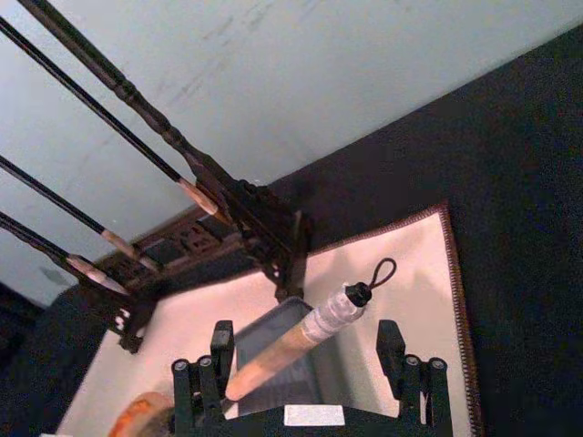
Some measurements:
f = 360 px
Report the depth value at the point at (537,192). Roughly is fine. 229mm
As seen in the photo, which lies farther from the camera: the handle near (291,341) or the point at (373,332)? The point at (373,332)
distance camera the point at (244,24)
Roughly is fine. 347mm
What distance is there between the handle near (291,341) and the point at (474,105)? Roughly is fine. 273mm
i need the depth for the point at (298,220)
Roughly is fine. 350mm
Is the point at (39,177) nearer to the camera than the point at (474,105), or the other way round? The point at (474,105)
i need the depth for the point at (287,403)
Roughly is fine. 195mm
